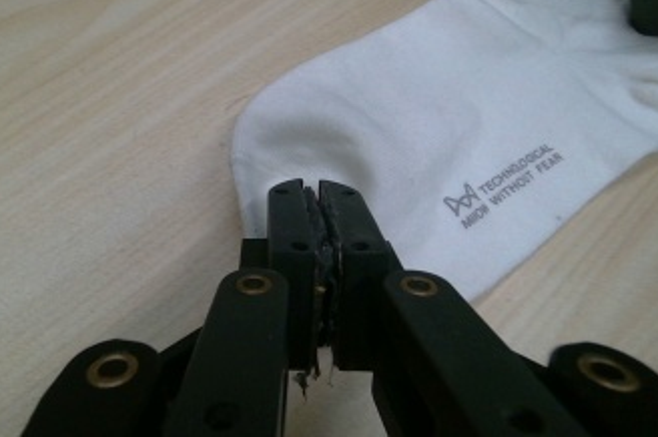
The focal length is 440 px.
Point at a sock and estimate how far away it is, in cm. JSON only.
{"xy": [480, 113], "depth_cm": 13.9}
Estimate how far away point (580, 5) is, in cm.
16.4
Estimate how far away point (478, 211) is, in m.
0.13
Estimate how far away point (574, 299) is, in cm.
11.8
